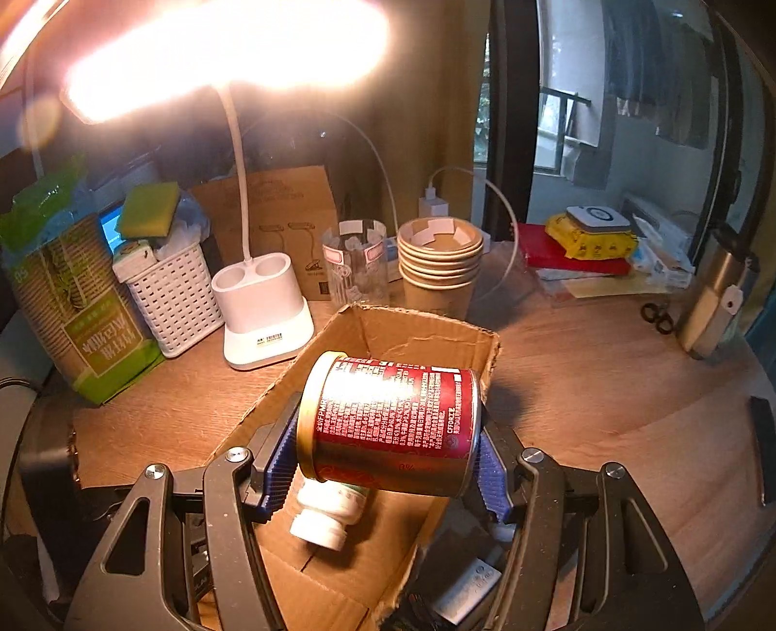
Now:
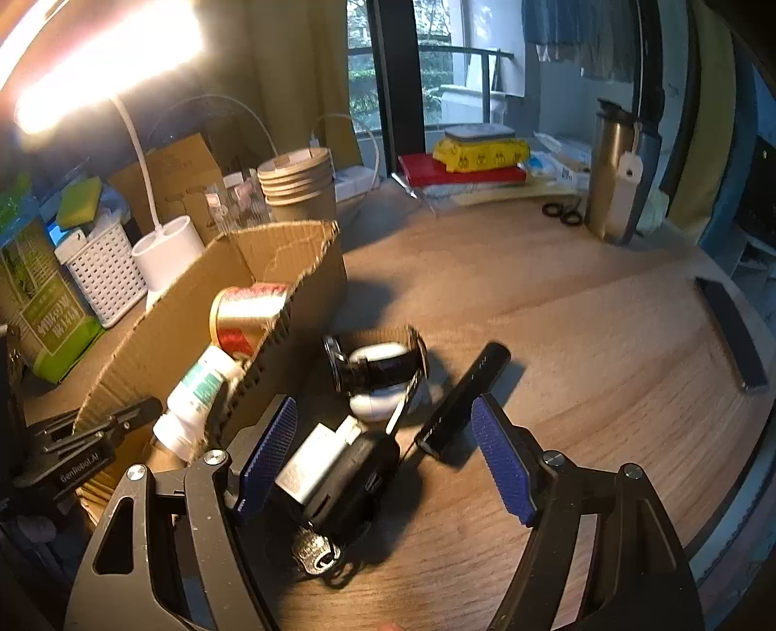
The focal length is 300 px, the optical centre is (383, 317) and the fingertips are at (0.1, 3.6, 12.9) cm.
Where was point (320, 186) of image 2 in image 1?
[470, 275]
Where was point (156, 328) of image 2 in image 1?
[266, 418]
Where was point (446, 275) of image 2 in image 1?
[564, 386]
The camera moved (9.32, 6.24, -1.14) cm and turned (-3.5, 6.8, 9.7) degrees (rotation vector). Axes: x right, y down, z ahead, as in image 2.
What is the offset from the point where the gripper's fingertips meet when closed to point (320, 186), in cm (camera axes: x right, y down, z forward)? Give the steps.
In image 1: (470, 275)
Lens distortion: too large to triangulate
Estimated depth ≈ 25.3 cm
Right of the camera ≈ -5.9 cm
Down from the camera ≈ -12.0 cm
Offset = (right, down, depth) - fingertips = (-5.9, -12.0, 25.3) - (0.1, 3.6, 12.9) = (-6.0, -15.6, 12.4) cm
Between the fingers? no
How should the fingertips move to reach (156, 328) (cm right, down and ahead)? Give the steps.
In image 1: (266, 418)
Lens distortion: too large to triangulate
Estimated depth ≈ 18.9 cm
Right of the camera ≈ -18.2 cm
Down from the camera ≈ 0.9 cm
Offset = (right, down, depth) - fingertips = (-18.2, 0.9, 18.9) - (0.1, 3.6, 12.9) = (-18.3, -2.7, 6.0) cm
Between the fingers? no
